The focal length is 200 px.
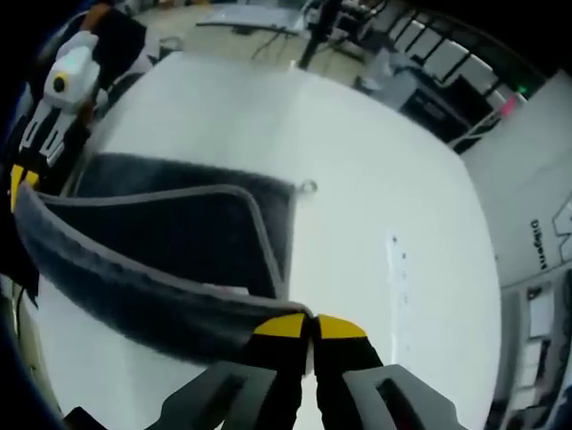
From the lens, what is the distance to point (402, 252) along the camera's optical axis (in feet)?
0.98

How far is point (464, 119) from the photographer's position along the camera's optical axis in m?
1.41

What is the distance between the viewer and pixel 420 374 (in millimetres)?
206

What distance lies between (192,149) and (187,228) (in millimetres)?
135

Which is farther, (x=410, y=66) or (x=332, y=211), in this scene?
(x=410, y=66)

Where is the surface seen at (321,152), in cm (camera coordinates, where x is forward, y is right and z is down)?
(33.9, 6.1, -10.9)

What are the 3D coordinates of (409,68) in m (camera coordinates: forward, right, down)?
(1.354, 1.185, -1.501)

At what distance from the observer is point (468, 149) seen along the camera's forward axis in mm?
1619

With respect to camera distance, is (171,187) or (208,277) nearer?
(208,277)

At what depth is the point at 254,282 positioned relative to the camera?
0.640ft

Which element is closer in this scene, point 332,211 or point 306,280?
point 306,280

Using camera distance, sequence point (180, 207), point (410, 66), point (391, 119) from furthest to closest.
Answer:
point (410, 66)
point (391, 119)
point (180, 207)

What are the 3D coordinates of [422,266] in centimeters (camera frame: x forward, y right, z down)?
(30.0, 24.5, 9.3)

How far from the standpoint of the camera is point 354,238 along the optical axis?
0.28 meters

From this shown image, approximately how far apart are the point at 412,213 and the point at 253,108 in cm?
36.9

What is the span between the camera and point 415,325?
0.25 metres

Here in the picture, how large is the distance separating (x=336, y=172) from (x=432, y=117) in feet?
6.95

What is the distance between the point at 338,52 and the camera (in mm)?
2821

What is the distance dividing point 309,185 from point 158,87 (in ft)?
1.29

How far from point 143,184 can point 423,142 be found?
72.3 cm

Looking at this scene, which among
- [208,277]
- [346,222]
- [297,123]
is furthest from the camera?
[297,123]

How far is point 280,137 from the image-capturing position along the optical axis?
12.88 inches

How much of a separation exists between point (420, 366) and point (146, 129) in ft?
2.00
